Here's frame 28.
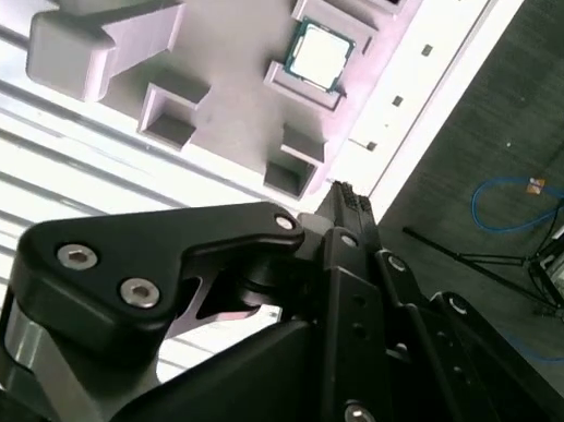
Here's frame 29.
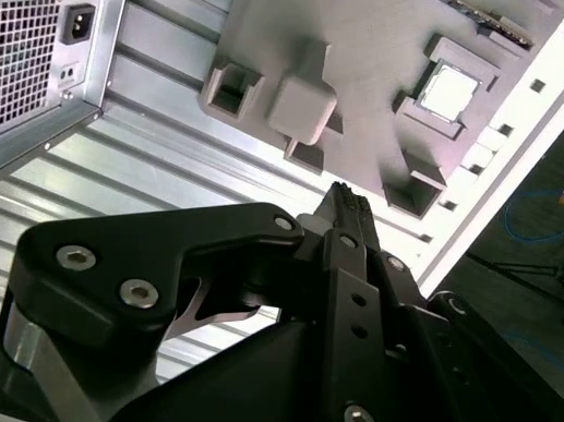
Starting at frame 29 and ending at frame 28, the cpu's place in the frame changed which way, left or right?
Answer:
Left.
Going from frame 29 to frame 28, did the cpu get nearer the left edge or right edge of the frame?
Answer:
Left edge.
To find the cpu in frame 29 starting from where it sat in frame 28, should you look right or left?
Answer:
Right.
